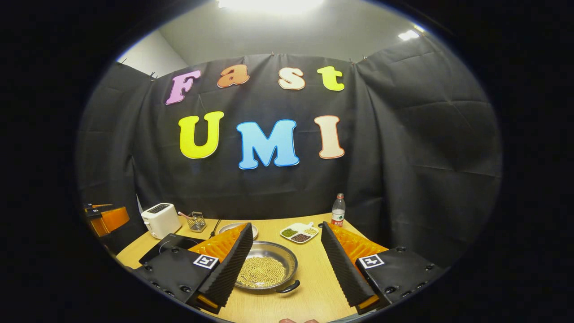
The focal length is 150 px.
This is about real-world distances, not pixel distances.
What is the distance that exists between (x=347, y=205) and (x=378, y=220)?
27.3 centimetres

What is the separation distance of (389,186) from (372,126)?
0.461m

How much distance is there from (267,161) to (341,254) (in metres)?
0.756

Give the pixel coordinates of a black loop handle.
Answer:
(289, 288)

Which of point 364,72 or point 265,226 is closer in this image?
point 265,226

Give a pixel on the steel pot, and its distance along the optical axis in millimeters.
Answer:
(267, 269), 375 millimeters

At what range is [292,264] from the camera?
365 millimetres

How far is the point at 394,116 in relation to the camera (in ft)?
2.227

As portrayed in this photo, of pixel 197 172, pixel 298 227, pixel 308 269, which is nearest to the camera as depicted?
pixel 308 269

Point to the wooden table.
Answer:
(309,291)

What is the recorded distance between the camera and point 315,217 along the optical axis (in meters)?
0.798

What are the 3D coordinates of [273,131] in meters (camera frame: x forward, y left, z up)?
(0.803, 0.087, 0.221)

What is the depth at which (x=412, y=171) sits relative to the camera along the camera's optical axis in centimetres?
58.4

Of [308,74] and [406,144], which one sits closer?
[406,144]

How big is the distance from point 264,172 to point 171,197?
27.67 inches

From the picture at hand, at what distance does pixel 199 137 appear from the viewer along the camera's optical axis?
732 mm

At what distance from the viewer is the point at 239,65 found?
719mm

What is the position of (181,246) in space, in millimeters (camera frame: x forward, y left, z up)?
(367, 436, -378)

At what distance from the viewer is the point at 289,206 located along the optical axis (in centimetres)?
85.7

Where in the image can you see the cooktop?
(168, 244)

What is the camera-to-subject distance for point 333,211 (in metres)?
0.617
